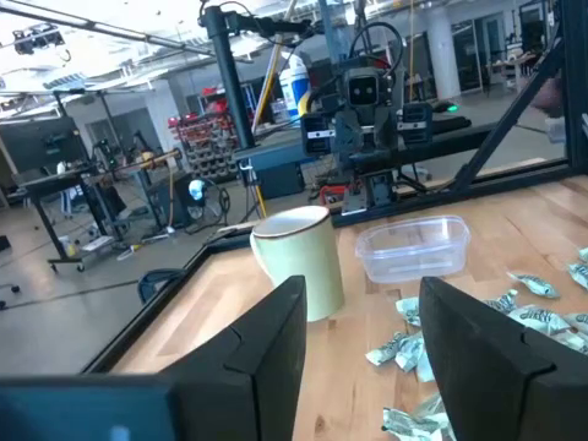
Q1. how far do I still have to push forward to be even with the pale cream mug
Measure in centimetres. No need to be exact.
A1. approx. 26 centimeters

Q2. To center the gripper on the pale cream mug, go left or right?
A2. left

